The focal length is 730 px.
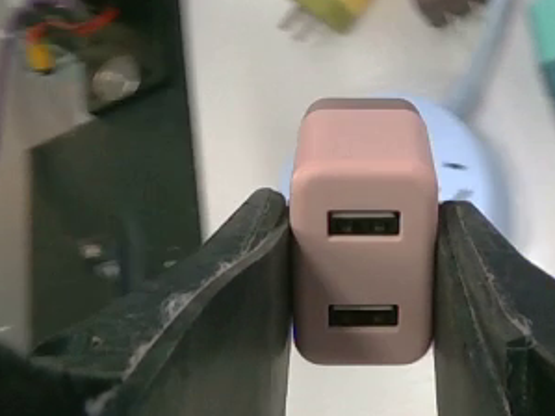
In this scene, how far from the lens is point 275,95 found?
1.318ft

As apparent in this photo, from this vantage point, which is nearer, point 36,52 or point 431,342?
point 431,342

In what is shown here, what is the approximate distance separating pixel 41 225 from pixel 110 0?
0.147 m

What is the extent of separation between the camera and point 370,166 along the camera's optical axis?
4.85 inches

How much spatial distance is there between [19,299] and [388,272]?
389mm

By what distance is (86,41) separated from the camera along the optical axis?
1.613 feet

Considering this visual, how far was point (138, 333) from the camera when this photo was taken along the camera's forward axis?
0.082 metres

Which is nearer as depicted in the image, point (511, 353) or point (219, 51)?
point (511, 353)

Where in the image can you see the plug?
[366, 259]

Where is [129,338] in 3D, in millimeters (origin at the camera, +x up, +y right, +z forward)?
(-13, -15, 80)

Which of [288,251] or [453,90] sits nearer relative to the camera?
[288,251]

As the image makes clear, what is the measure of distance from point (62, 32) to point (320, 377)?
299mm

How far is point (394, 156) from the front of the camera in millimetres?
125

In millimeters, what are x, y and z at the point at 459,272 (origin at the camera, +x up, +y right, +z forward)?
(-9, 25, 100)

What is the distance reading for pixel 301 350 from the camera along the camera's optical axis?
13.6 cm

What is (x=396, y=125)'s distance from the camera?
139 mm

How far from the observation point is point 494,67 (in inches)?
13.03

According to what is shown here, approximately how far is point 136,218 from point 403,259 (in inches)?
12.77
